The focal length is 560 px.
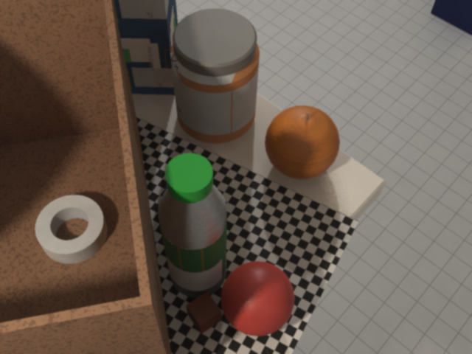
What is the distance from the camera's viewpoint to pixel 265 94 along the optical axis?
178.5 centimetres

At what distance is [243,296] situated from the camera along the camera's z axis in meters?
0.412

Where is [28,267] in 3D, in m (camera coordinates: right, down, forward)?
(-0.175, 0.076, 0.475)

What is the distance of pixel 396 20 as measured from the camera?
1.988 m

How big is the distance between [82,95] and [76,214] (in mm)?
108

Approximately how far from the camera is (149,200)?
1.697 feet

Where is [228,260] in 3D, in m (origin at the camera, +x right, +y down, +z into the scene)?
(-0.006, 0.072, 0.485)

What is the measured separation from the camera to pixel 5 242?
19.20 inches

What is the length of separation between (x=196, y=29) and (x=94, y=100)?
0.117 m

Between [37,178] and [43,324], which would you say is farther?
[37,178]

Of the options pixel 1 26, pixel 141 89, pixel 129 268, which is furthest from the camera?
pixel 141 89

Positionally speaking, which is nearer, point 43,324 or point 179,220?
point 43,324

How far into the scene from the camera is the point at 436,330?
4.499 feet

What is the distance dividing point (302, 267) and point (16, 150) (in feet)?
0.962

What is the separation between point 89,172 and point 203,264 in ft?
0.576

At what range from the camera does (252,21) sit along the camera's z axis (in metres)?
1.973

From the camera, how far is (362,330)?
4.485ft
